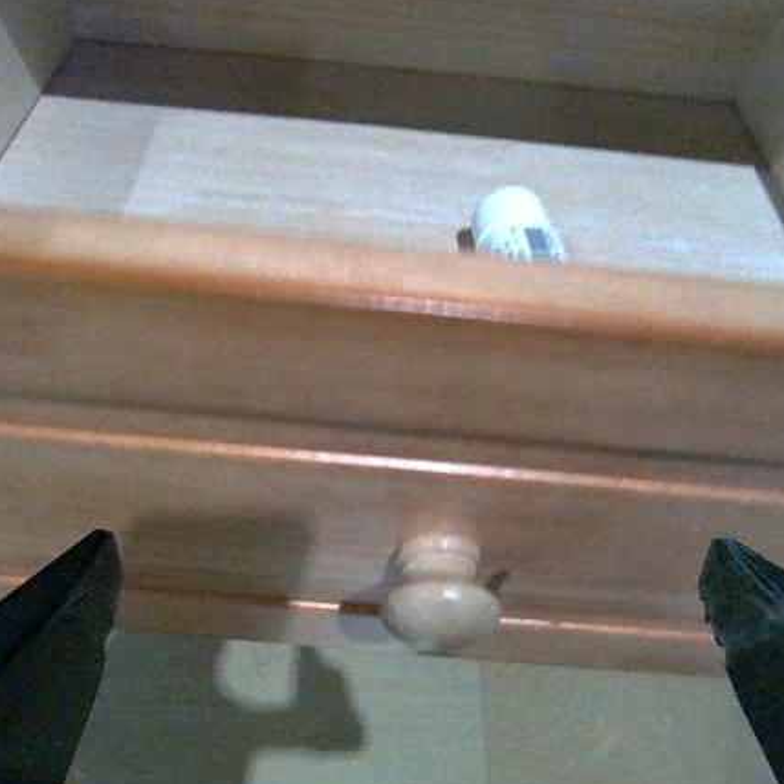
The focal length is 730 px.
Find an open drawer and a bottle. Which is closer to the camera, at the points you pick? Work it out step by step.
Open drawer: at (306, 381), depth ≈ 11.9 cm
Bottle: at (517, 226), depth ≈ 25.9 cm
Compare the depths: 11.9 < 25.9
Closer: open drawer
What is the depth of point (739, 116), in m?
0.36
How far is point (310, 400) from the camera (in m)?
0.12
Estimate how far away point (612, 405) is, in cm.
12.0
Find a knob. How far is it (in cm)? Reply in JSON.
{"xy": [440, 592], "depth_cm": 14.6}
